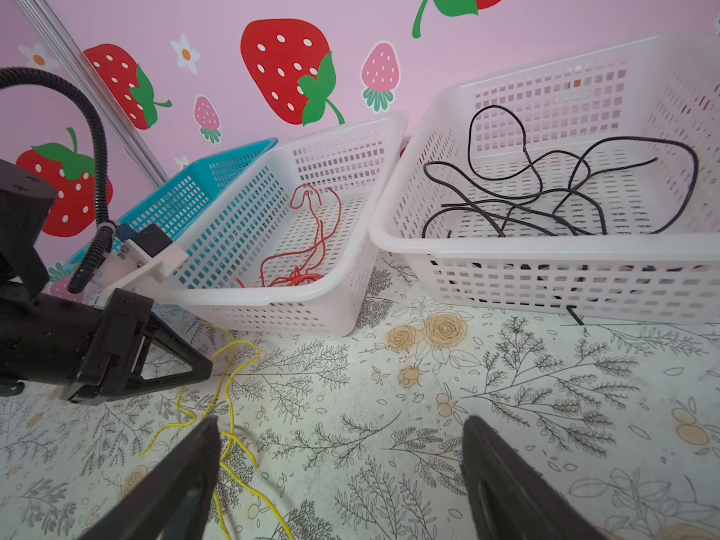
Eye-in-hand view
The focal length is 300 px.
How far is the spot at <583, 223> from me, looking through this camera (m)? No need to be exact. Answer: 0.32
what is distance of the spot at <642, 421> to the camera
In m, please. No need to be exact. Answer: 0.20
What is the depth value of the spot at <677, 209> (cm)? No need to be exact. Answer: 29
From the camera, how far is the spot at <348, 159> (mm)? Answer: 502
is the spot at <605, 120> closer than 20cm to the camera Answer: no
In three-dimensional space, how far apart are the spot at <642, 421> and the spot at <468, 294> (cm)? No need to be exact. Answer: 13
